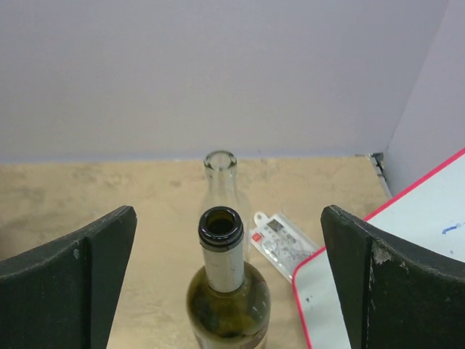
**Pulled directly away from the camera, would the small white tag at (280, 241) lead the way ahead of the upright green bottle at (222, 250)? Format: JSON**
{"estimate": "yes"}

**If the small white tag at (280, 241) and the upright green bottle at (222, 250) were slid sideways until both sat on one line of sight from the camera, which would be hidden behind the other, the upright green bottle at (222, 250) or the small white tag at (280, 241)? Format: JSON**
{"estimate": "the small white tag"}

